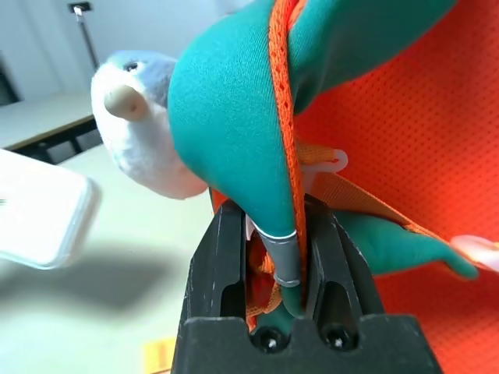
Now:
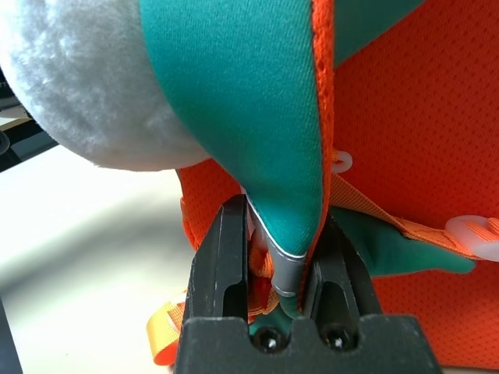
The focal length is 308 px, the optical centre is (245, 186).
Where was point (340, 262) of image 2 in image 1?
on the gripper
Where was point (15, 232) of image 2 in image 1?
out of view
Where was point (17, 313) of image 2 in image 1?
out of view
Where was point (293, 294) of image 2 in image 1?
on the gripper
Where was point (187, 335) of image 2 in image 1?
on the gripper
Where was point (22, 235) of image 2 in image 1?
out of view
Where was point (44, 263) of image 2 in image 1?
out of view
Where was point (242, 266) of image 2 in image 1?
on the gripper
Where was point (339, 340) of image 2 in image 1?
on the gripper
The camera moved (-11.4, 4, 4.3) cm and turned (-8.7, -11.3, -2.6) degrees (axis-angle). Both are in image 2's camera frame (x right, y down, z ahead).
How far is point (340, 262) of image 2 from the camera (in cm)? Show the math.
In image 1: it moves with the camera, so can't triangulate
Estimated depth ≈ 8.3 cm
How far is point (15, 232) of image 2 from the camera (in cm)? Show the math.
In image 1: out of view, so can't triangulate
Estimated depth ≈ 45.4 cm
